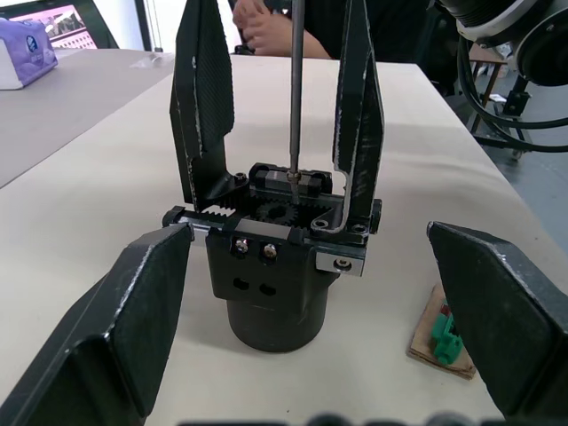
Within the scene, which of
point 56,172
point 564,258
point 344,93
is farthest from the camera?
point 56,172

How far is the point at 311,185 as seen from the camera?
0.142m

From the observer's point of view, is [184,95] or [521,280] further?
[184,95]

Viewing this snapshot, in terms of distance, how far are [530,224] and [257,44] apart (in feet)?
2.296

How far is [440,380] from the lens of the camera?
0.146 meters

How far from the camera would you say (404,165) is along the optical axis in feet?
0.989

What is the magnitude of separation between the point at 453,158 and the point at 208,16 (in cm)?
27.4

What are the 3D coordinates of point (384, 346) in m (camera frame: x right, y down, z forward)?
(0.047, 0.063, 0.159)

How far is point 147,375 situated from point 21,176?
0.287 meters

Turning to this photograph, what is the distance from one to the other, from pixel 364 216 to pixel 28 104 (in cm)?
45.3

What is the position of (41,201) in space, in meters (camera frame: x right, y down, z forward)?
(-0.175, -0.006, 0.254)

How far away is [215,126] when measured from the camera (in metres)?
0.118

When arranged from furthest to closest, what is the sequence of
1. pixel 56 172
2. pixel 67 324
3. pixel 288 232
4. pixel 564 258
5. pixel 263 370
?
pixel 56 172
pixel 564 258
pixel 263 370
pixel 288 232
pixel 67 324

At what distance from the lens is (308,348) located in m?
0.159

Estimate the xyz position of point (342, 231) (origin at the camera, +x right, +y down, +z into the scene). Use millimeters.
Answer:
(20, 7, 116)

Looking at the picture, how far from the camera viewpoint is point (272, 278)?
0.115 m

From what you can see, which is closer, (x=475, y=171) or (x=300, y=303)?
(x=300, y=303)

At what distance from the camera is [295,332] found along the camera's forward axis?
14.9cm

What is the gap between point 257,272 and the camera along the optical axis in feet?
0.378

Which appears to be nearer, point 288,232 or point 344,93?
point 344,93

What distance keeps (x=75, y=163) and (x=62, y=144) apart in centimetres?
4.6

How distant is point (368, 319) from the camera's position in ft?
0.562

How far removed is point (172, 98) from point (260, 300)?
0.073 meters
